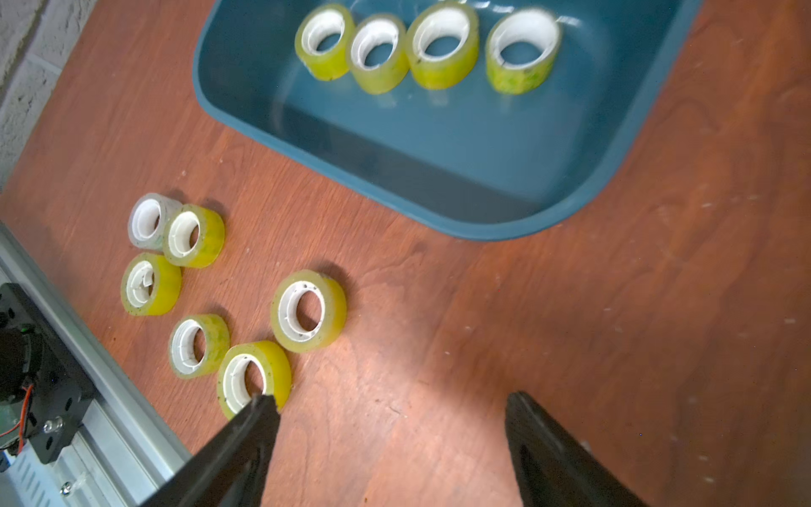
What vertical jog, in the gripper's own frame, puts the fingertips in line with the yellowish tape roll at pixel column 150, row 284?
0.046 metres down
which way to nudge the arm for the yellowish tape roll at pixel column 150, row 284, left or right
Left
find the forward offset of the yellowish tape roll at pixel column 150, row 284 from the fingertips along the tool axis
0.144 metres
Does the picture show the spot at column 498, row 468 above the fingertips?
No
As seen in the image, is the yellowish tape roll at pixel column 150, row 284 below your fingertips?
No
